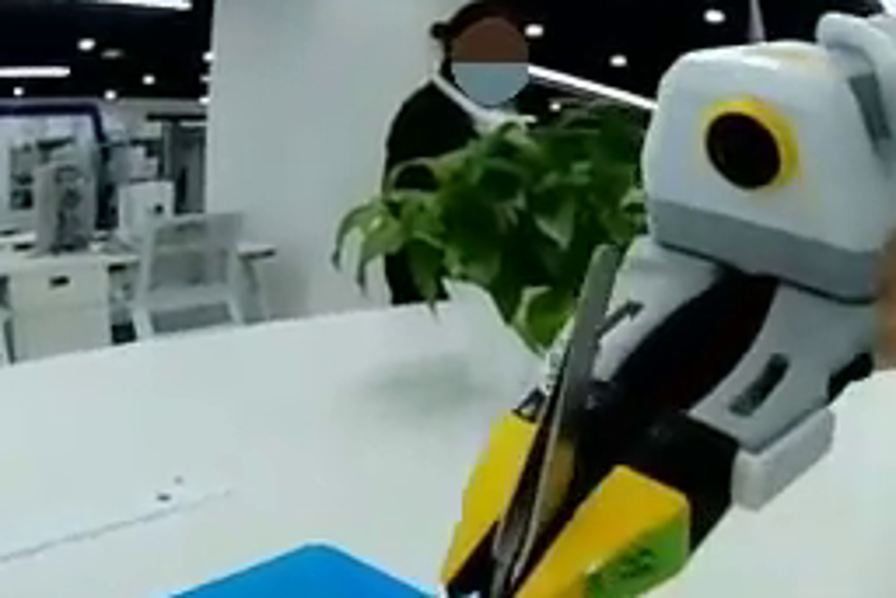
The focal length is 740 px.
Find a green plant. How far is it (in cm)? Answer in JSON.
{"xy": [512, 215], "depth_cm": 73.9}
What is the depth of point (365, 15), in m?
3.209
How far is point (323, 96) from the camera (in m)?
3.138
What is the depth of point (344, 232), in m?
0.825
